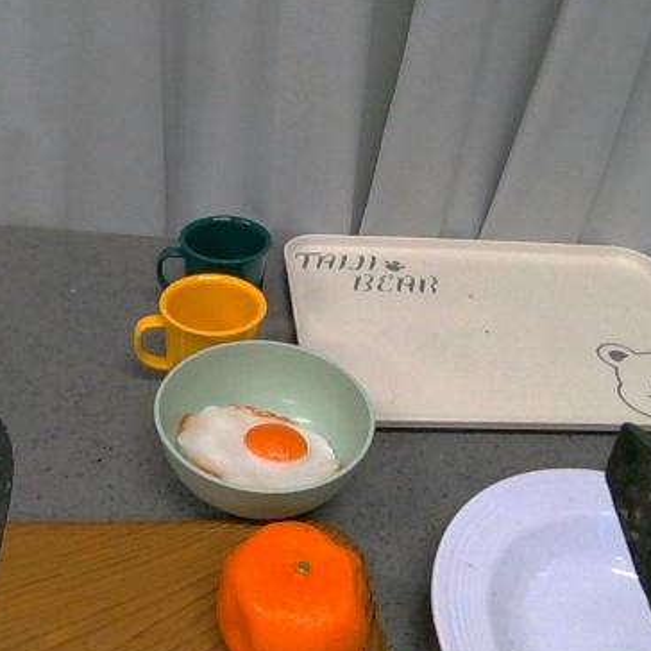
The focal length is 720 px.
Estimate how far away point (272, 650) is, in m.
0.312
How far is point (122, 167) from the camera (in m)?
0.692
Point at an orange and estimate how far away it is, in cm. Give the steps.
Location: (294, 589)
Edges: (217, 606), (367, 606)
Apparent span = 367 - 217 = 150 px
Physical span ~ 7.0 cm
Depth = focal length * physical span / apparent span = 720 * 7.0 / 150 = 33.6 cm
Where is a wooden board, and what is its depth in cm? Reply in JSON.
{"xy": [99, 635], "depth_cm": 35.4}
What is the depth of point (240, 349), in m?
0.488
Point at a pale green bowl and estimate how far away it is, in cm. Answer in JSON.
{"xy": [285, 380], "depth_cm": 49.3}
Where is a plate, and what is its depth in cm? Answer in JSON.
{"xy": [460, 335], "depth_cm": 61.1}
